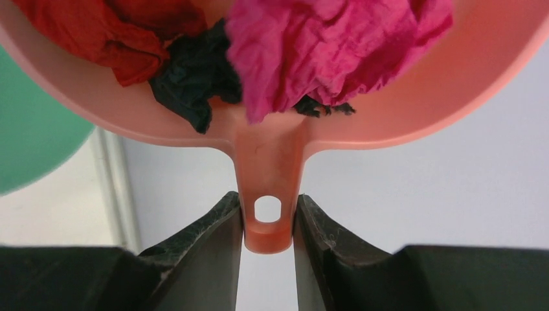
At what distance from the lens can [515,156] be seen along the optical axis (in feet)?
1.348

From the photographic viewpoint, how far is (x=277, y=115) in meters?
0.102

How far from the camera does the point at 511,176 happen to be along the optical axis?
1.372 feet

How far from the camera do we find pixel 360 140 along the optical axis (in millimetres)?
97

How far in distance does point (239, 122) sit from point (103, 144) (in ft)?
1.163

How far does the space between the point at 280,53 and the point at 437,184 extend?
44.1 centimetres

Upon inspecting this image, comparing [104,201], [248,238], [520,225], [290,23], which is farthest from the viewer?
[520,225]

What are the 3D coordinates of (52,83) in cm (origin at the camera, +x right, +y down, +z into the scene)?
(-6.3, -2.0, 7.9)

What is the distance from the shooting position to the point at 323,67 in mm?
80

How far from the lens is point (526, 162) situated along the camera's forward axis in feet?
1.349

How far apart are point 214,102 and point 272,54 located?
32 millimetres

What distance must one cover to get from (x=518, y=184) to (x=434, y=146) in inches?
5.60

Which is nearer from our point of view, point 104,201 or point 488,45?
point 488,45

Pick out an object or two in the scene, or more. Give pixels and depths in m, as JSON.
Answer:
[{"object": "black wad", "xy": [190, 74], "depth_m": 0.087}, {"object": "red wad", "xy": [98, 32], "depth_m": 0.083}, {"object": "magenta wad", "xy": [330, 45], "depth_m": 0.077}, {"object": "pink dustpan", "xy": [272, 155], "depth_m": 0.110}]

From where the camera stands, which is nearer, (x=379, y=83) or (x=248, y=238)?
(x=379, y=83)

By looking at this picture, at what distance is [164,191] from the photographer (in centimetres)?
43.6

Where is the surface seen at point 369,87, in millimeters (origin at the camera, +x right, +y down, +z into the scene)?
(29, -20, 85)

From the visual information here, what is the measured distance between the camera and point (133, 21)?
8.4cm
